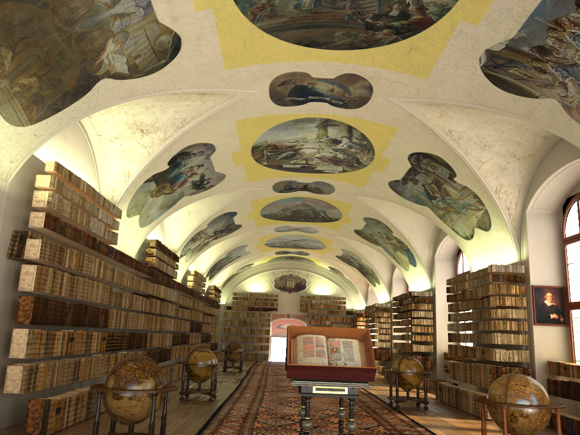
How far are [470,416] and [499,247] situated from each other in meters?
4.68

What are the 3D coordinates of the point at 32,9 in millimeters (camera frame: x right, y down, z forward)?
(-3507, -2972, 6841)

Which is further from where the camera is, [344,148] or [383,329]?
[383,329]

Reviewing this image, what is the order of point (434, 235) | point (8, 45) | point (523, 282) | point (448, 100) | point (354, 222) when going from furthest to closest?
point (354, 222)
point (434, 235)
point (523, 282)
point (448, 100)
point (8, 45)

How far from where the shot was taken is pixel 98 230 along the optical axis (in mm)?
11485

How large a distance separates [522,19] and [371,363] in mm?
5905

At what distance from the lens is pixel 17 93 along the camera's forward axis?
25.5 ft

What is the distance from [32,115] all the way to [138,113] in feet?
11.9

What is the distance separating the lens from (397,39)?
31.3 feet

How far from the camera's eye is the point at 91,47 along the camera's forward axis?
8.16 metres

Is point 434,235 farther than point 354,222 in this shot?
No

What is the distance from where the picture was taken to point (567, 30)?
7758mm

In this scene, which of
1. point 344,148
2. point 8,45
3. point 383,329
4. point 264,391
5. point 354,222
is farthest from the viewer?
point 383,329

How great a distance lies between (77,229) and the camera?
33.7 feet

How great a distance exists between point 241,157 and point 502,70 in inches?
328

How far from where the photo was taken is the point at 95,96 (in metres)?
9.28

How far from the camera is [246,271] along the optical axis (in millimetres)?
38429

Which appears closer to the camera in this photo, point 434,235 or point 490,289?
point 490,289

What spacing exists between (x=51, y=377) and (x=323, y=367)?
18.3 ft

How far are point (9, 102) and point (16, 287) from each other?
11.3ft

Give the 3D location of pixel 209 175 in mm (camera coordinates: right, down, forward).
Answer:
(-2587, -1668, 16210)

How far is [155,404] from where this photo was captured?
718 centimetres

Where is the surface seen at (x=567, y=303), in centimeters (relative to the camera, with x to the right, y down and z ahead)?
(696, 190, 1258)
